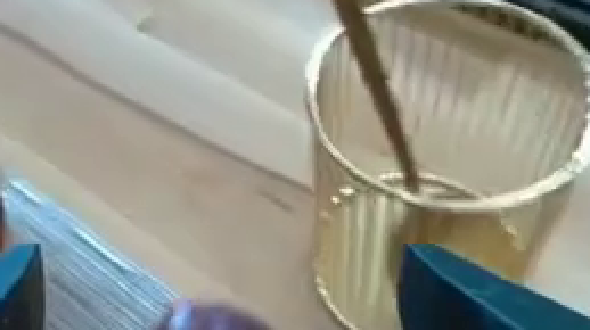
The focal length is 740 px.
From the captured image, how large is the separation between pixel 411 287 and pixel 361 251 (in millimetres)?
139

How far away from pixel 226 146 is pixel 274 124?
0.03 meters

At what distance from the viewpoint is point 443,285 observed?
9.8 cm

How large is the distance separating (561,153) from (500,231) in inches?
1.47

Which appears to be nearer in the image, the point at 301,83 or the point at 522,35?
the point at 522,35

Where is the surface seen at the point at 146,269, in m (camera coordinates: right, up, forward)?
(-0.062, -0.044, 0.304)

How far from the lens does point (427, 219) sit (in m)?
0.22

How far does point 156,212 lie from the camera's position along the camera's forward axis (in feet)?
1.05

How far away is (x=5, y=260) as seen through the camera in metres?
0.09

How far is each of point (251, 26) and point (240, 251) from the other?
13.3 cm

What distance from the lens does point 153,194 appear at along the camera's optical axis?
1.069 ft

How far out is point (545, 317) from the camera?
8.6cm

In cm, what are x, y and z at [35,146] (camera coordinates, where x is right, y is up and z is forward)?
(-12.6, 0.9, 34.2)

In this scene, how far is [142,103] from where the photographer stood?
358 millimetres

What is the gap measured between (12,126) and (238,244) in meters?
0.13

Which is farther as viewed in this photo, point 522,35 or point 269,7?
point 269,7

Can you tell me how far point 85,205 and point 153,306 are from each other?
0.06 metres

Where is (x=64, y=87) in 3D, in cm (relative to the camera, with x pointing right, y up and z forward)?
(-11.8, 4.0, 36.5)

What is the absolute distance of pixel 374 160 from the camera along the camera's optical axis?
278 millimetres

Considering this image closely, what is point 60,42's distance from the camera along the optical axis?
384 millimetres
